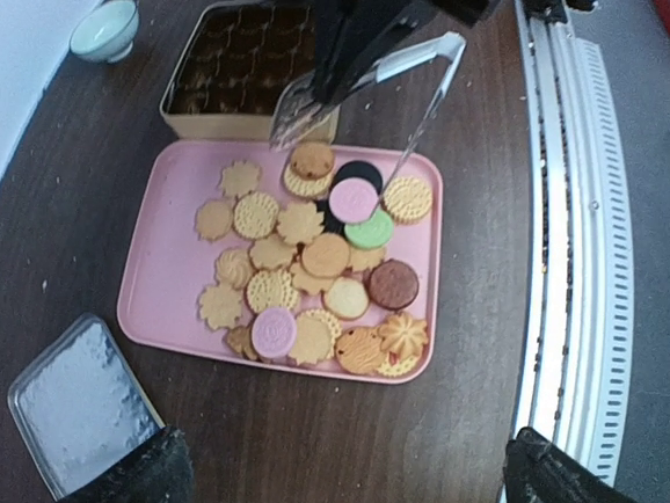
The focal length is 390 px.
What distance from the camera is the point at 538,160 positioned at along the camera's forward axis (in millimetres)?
382

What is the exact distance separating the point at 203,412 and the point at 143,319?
0.361 ft

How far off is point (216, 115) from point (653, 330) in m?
0.507

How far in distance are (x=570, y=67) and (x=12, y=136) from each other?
82.4cm

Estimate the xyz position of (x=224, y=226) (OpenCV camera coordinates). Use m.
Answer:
(-0.106, -0.024, 0.363)

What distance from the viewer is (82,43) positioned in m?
0.431

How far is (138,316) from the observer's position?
0.356 m

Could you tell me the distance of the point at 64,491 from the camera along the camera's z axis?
304mm

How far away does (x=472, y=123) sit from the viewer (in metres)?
0.399

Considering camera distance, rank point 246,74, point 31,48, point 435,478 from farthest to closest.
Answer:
point 31,48
point 246,74
point 435,478

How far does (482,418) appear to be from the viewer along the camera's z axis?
0.313 meters

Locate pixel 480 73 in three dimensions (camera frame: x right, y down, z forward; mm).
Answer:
(176, -217, 419)

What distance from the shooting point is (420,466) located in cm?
30.5

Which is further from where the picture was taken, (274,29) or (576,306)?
(274,29)

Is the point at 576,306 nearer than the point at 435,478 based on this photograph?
No

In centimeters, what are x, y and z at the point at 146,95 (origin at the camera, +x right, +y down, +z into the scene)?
(-24.6, -20.3, 44.2)

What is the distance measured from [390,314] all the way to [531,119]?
280mm

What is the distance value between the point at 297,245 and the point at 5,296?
398mm

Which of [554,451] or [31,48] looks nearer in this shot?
[554,451]

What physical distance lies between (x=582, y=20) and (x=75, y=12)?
84.7 centimetres

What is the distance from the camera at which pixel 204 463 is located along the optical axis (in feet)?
1.038

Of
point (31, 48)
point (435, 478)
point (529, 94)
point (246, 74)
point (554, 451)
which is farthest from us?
point (31, 48)

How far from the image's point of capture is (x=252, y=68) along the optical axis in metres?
0.378
